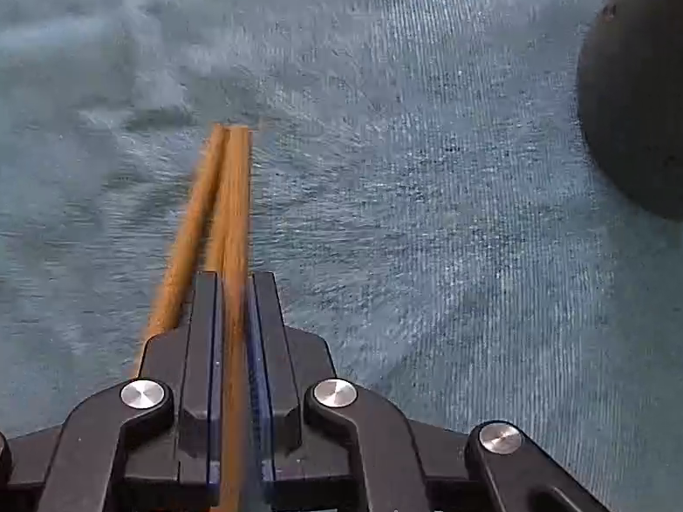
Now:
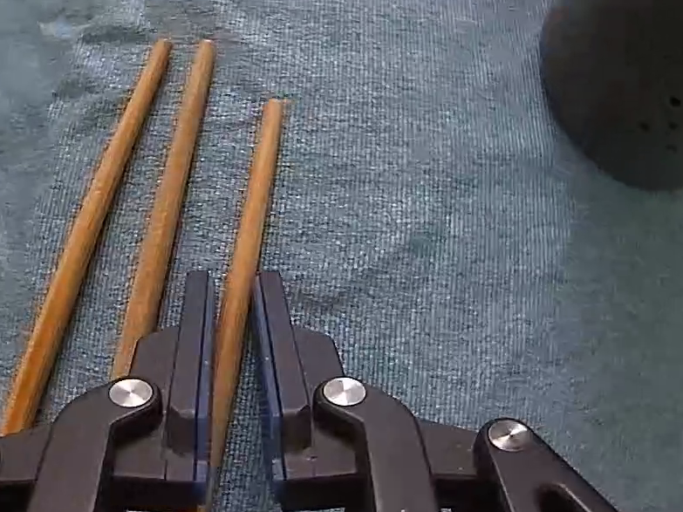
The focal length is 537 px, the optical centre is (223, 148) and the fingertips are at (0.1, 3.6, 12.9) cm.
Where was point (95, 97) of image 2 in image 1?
[146, 186]
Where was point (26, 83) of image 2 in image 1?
[74, 176]
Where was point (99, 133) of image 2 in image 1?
[157, 223]
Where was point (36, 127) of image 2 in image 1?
[90, 221]
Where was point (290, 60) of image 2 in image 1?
[335, 132]
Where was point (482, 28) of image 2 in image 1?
[520, 74]
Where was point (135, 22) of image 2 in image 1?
[175, 104]
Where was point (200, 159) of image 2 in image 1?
[257, 242]
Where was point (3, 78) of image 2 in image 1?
[49, 172]
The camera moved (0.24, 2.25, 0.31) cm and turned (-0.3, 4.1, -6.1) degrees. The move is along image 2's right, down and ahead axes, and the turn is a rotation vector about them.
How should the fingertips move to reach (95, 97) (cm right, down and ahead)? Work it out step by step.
In image 1: (146, 186)
Lens distortion: small
Corrected for the turn = (146, 186) rotated by (0.3, -4.1, 6.1) degrees = (103, 173)
Parallax in y = 173 - 97 = 76 px
Pixels from centre = 173 - 148 = 25 px
Depth = (focal length · move down - pixels from centre · move ahead) / parallax = (537 · 2.25 - 25 · 0.31) / 76 = (1208.25 - 7.75) / 76 = 1200.5 / 76 = 15.8 cm
Right of the camera ≈ -3.9 cm
Down from the camera ≈ -1.6 cm
From the fingertips = (right, down, depth) - fingertips = (-3.9, -1.6, 15.8) - (0.1, 3.6, 12.9) = (-4.0, -5.2, 2.9) cm
Would closing now pinch that exact spot? no
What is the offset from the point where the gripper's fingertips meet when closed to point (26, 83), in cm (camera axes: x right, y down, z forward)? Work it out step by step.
In image 1: (74, 176)
Lens distortion: small
Corrected for the turn = (74, 176) rotated by (0.3, -4.1, 6.1) degrees = (30, 155)
Parallax in y = 155 - 83 = 72 px
Pixels from centre = 155 - 148 = 7 px
Depth = (focal length · move down - pixels from centre · move ahead) / parallax = (537 · 2.25 - 7 · 0.31) / 72 = (1208.25 - 2.17) / 72 = 1206.08 / 72 = 16.8 cm
Right of the camera ≈ -6.5 cm
Down from the camera ≈ -2.2 cm
From the fingertips = (right, down, depth) - fingertips = (-6.5, -2.2, 16.8) - (0.1, 3.6, 12.9) = (-6.6, -5.8, 3.9) cm
Would closing now pinch that exact spot? no
